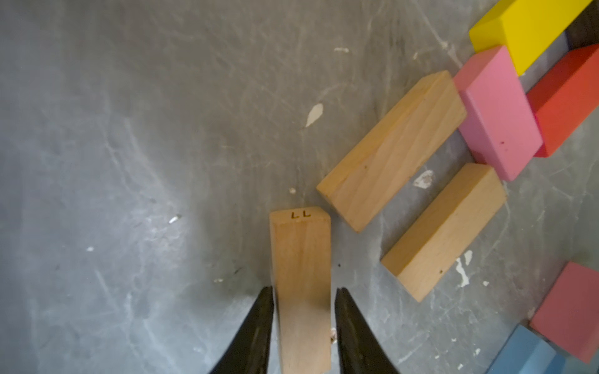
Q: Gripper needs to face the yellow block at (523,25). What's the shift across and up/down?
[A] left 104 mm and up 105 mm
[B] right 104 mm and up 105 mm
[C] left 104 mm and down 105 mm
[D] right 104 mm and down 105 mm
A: B
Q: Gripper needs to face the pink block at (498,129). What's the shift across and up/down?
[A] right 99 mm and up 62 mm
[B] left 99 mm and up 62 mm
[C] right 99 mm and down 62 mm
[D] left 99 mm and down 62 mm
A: A
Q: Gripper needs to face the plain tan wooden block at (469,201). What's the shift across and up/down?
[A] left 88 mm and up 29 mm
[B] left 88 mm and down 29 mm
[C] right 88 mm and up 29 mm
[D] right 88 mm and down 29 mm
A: C
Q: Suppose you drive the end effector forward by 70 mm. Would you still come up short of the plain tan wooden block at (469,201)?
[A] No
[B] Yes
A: A
